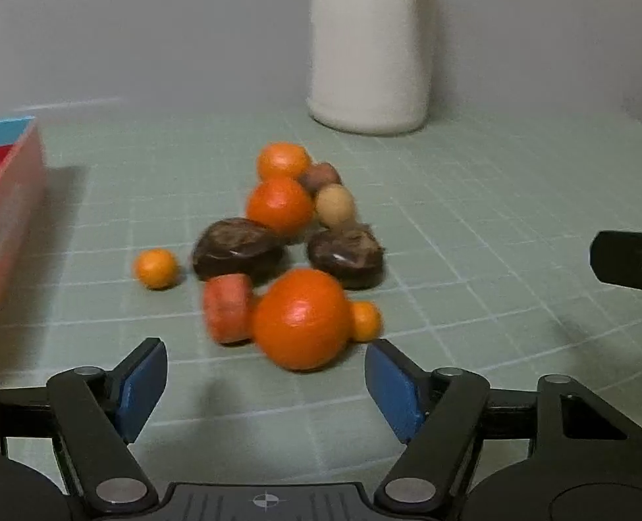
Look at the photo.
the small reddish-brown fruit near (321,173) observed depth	32 cm
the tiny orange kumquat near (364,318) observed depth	22 cm
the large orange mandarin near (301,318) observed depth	19 cm
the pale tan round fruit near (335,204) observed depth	30 cm
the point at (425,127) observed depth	50 cm
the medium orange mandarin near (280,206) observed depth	27 cm
